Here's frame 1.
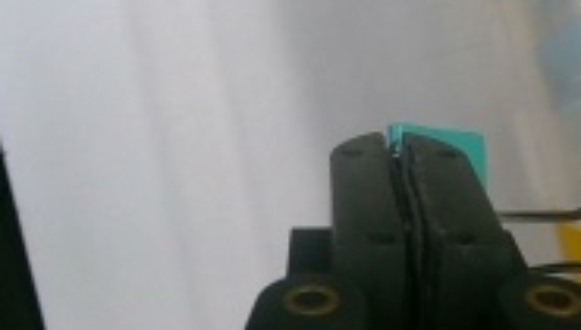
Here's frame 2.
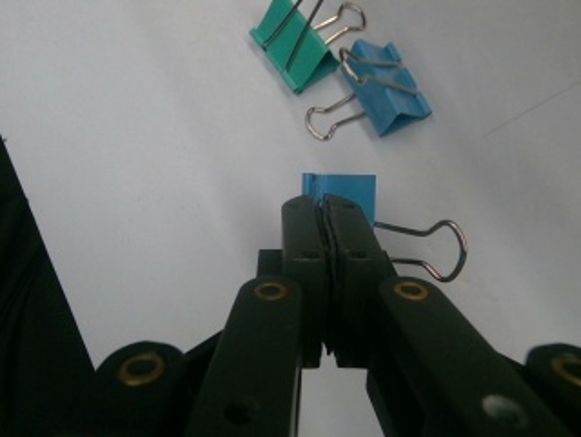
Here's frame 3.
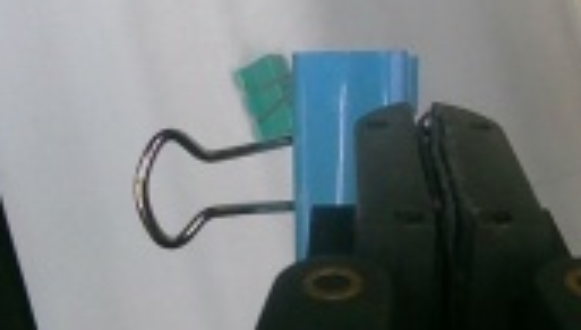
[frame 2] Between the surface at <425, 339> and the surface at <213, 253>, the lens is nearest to the surface at <425, 339>.
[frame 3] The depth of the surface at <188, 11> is 41.2 cm.
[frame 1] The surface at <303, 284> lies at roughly 7.8 cm from the camera.
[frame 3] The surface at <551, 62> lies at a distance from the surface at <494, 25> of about 3.9 cm.
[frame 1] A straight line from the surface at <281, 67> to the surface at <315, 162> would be 6.5 cm long.
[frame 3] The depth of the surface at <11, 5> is 41.5 cm.
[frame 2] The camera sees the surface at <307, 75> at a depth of 18.5 cm.
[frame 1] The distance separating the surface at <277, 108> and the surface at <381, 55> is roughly 7.6 cm.
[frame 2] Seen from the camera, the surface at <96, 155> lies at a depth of 19.9 cm.
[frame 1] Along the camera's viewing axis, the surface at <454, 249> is 8.1 cm out.
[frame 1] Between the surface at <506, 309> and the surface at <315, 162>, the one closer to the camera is the surface at <506, 309>.
